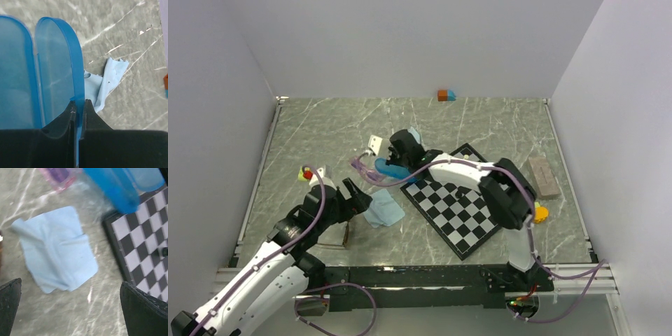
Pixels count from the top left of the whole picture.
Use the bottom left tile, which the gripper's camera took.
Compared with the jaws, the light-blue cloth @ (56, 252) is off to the left.
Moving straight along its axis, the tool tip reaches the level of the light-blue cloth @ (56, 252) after 10.1 cm.
